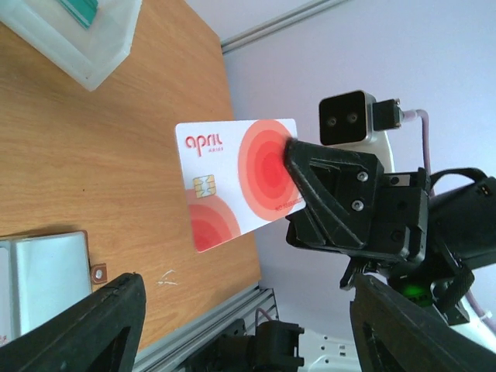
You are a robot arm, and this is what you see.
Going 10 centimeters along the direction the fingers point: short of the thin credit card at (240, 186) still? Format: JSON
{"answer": false}
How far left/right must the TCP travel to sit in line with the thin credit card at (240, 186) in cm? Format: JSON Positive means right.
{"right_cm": -0.4}
